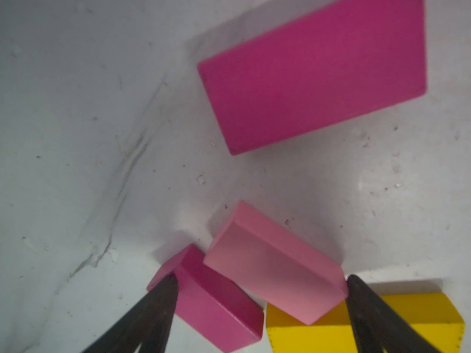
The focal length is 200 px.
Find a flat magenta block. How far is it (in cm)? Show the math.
Location: (312, 73)
Opposite edges: (210, 102), (424, 33)
Span in pixels = √((424 − 210)² + (102 − 33)²) = 225 px
True span ≈ 5.9 cm
Depth = focal length × true span ÷ span in pixels = 200 × 5.9 ÷ 225 = 5.2 cm
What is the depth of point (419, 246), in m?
0.091
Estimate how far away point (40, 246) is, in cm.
12.0
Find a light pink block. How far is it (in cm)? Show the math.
Location: (273, 268)
Opposite edges: (260, 297), (299, 238)
Span in pixels = √((299 − 260)² + (297 − 238)²) = 71 px
True span ≈ 3.2 cm
Depth = focal length × true span ÷ span in pixels = 200 × 3.2 ÷ 71 = 9.0 cm
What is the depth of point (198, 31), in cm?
6.8
